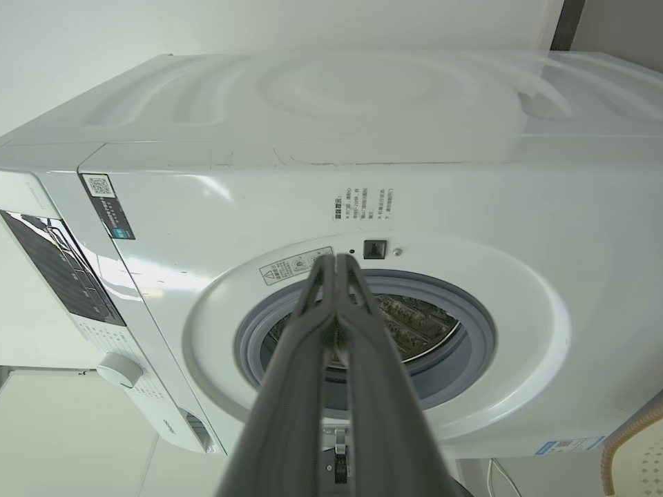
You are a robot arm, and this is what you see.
Please verify whether the lens is less than 22 cm from point <623, 217>. No.
Find the depth of point <214, 150>. Report lengths in centimeters. Roughly is fine. 28 cm.
How far off is point <130, 282> from whoever took this picture? Report lengths in centimeters. Roughly is fine. 35 cm.
From this vantage point, how far off is point <218, 27>? Report lengths in centimeters. Roughly is fine. 71 cm.
Estimate how far from the lens point <34, 391> is. Report lengths in centimeters. Roughly is fine. 133 cm.
What depth does the camera see point <204, 265> at? Report lengths in centimeters. Roughly is fine. 33 cm.
camera to point <71, 38> distance pls
Report lengths in centimeters. Roughly is fine. 69 cm.
